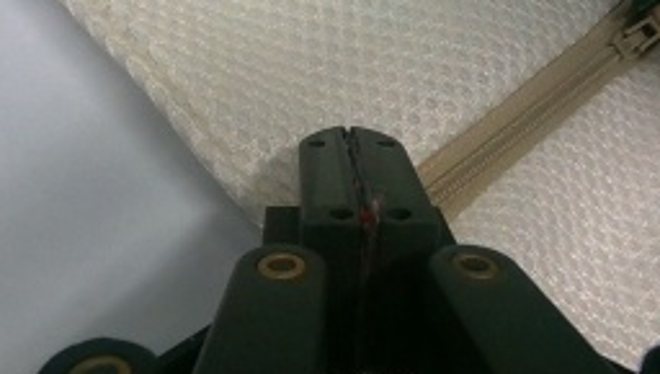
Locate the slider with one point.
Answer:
(638, 37)
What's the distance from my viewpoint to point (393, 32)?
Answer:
around 0.134 m
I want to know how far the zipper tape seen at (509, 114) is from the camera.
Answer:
around 0.122 m
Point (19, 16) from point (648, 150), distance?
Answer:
around 0.145 m
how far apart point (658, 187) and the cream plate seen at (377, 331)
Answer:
This photo doesn't show any cream plate.
